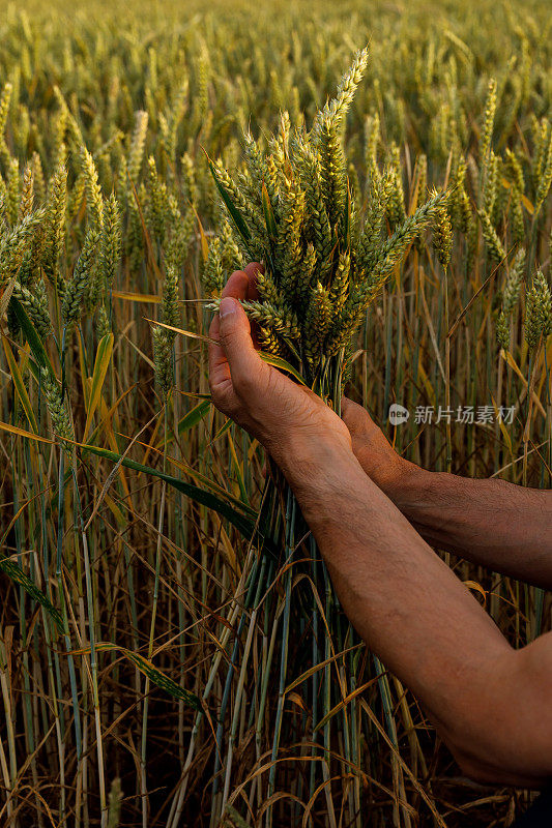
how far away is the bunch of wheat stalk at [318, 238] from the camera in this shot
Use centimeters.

Roughly 95.3 centimeters from the viewpoint.

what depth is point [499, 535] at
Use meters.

Roughly 1.108 meters.

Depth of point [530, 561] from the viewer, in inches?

Approximately 42.9 inches.

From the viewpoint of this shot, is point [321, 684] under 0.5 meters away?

No.

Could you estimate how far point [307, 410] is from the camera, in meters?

Its depth is about 0.980 meters.

